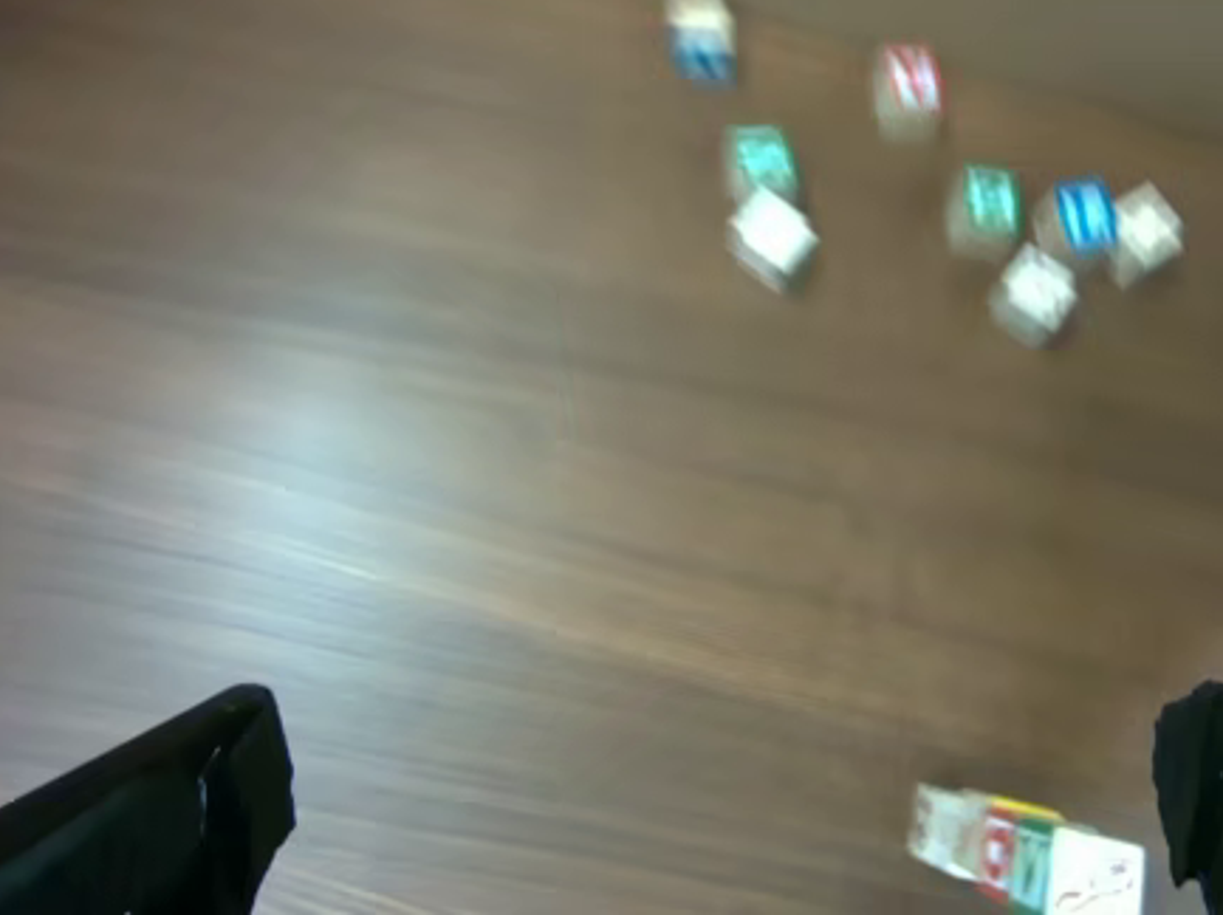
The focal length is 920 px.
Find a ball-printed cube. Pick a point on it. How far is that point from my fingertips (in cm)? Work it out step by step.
Where the fingertips would meet: pixel (731, 733), depth ≈ 9.5 cm
Ball-printed cube: pixel (984, 193), depth ≈ 52.5 cm
Ahead = object depth - fingertip depth = 52.5 - 9.5 = 43.0 cm
Right of the fingertips ≈ 14.0 cm
Down from the fingertips ≈ -15.7 cm
Straight-line distance = √(ahead² + right² + down²) = √(43.0² + 14.0² + (-15.7)²) = 47.9 cm
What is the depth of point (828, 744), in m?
0.439
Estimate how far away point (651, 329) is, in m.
0.503
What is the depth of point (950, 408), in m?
0.505
